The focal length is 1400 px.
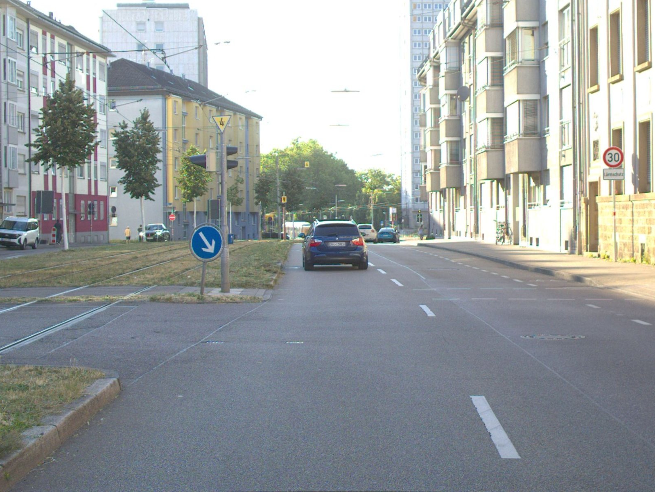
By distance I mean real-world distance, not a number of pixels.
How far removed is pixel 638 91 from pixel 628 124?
1736 millimetres

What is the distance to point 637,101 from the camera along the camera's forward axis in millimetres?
39405

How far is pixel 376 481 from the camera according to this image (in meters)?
8.05

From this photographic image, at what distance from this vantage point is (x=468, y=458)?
8.91 meters

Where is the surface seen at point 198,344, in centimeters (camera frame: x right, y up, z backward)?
(-150, -113, -1629)

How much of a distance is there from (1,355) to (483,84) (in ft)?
212

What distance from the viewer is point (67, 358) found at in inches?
565

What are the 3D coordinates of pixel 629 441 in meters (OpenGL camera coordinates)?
(2.07, -1.33, -9.60)

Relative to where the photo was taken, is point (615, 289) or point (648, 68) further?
point (648, 68)

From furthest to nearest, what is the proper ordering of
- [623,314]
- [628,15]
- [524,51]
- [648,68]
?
[524,51] → [628,15] → [648,68] → [623,314]

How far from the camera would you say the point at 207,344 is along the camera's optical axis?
1635cm

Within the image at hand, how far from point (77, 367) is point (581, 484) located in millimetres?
6576

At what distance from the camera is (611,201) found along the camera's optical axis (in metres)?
42.7

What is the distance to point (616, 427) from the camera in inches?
401

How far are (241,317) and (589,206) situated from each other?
2773 cm

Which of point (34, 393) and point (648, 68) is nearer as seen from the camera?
point (34, 393)

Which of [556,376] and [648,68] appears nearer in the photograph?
[556,376]

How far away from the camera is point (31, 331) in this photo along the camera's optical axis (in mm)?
17789

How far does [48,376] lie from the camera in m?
12.2

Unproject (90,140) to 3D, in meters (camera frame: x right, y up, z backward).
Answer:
(-10.25, 4.53, -60.73)

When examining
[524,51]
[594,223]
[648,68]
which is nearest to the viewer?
[648,68]

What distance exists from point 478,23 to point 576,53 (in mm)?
25753

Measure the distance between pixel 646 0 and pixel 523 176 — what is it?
23183 mm
